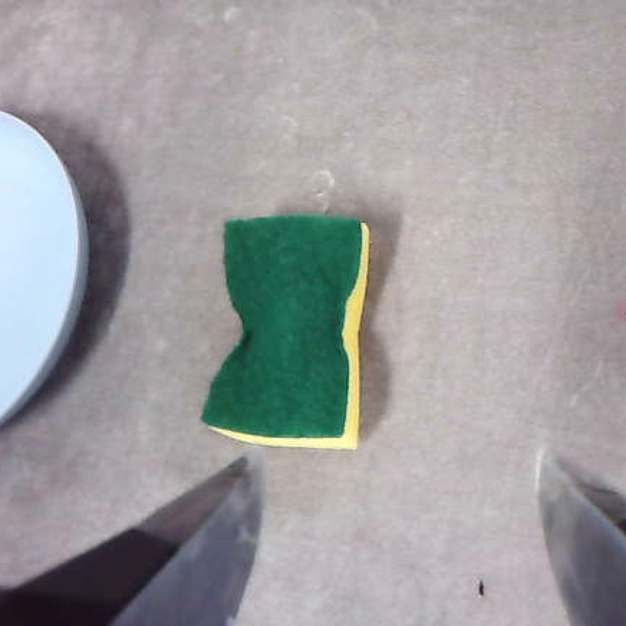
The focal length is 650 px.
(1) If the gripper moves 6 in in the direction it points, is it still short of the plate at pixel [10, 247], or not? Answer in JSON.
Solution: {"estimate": true}
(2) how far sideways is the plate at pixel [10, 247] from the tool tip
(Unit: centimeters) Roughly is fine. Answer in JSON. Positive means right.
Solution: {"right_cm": -22}
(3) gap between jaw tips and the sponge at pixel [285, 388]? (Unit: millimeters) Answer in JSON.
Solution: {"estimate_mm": 151}
